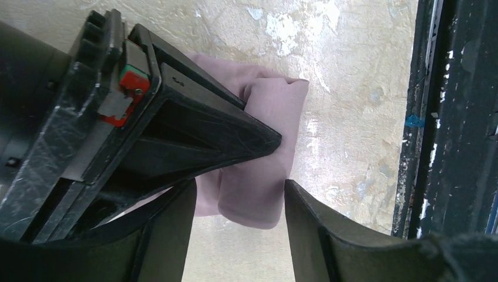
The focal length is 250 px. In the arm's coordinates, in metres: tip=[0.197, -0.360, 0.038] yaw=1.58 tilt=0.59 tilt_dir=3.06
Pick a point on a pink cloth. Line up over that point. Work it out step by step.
Pink cloth: pixel (241, 188)
Spot straight below the gripper: (239, 181)
Error right in the image ~ 0.001 m
Error up in the image ~ -0.004 m
Image right, in the arm's axes = (cos(yaw), sin(yaw)) = (cos(1.58), sin(1.58)) = (-0.009, 1.000)
Image up, in the arm's axes = (-sin(yaw), cos(yaw)) = (-1.000, -0.009)
Move = error right * image right + error up * image up = 0.001 * (-0.009, 1.000) + (-0.004) * (-1.000, -0.009) = (0.004, 0.001) m
Target = tip + move = (0.197, -0.360) + (0.004, 0.001) = (0.201, -0.359) m
Length of the move = sqrt(0.004**2 + 0.001**2) = 0.004 m
Lined up before the move (within 0.02 m)? 0.004 < 0.02, so yes
